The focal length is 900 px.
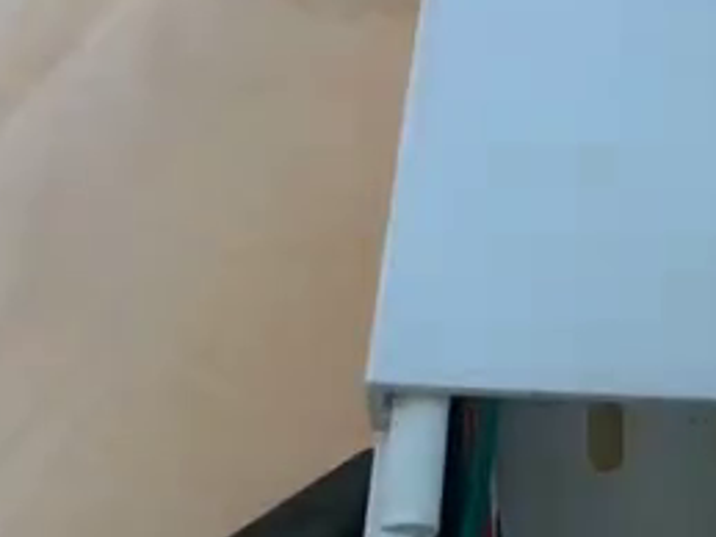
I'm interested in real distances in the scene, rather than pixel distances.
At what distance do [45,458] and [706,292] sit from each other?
0.296 ft

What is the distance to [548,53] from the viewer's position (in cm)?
10.4

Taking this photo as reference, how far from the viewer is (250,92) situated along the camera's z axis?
16.4cm

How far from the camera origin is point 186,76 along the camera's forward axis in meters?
0.17

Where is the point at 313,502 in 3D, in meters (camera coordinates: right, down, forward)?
(-0.004, 0.023, 0.090)

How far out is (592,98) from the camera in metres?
0.10

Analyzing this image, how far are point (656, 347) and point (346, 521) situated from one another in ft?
0.11

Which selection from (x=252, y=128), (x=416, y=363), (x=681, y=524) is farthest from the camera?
(x=252, y=128)

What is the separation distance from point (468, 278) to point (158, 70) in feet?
0.32

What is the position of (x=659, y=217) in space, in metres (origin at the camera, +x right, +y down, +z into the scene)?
(0.031, -0.005, 0.090)

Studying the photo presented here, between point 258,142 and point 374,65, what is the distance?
2.6 cm

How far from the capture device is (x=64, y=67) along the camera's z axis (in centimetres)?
17.2

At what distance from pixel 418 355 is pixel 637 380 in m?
0.02

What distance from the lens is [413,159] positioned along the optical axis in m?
0.10

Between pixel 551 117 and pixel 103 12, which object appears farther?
pixel 103 12

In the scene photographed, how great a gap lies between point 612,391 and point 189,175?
3.66 inches

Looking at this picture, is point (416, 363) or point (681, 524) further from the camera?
point (681, 524)

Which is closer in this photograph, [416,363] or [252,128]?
[416,363]

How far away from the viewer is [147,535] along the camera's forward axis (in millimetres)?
120

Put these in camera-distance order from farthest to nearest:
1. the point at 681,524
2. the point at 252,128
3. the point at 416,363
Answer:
the point at 252,128 > the point at 681,524 > the point at 416,363

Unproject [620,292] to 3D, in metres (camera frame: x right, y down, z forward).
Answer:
(0.026, 0.002, 0.086)

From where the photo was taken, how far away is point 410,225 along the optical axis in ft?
0.31

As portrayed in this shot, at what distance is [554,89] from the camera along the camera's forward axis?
0.332 ft
